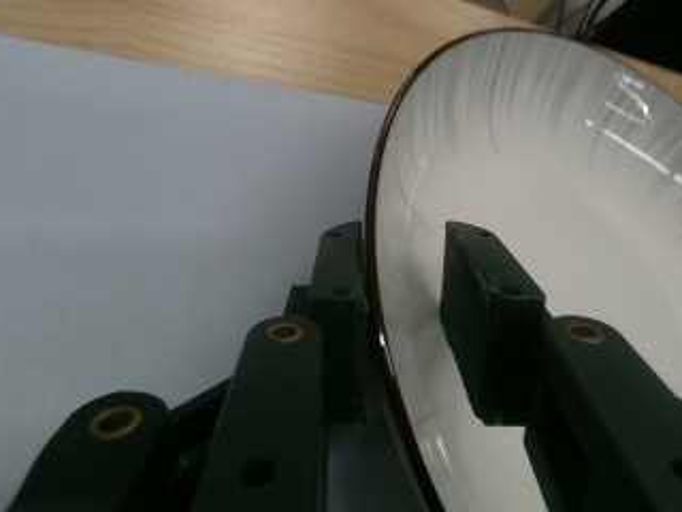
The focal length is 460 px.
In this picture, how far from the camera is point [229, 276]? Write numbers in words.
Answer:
Twelve centimetres
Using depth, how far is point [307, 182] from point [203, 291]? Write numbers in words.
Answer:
Five centimetres
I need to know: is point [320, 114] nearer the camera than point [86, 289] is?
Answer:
No
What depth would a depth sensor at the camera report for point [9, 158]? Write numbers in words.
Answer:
Eleven centimetres
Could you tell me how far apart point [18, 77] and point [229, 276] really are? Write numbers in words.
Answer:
Eight centimetres
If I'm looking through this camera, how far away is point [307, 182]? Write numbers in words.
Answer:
Fifteen centimetres
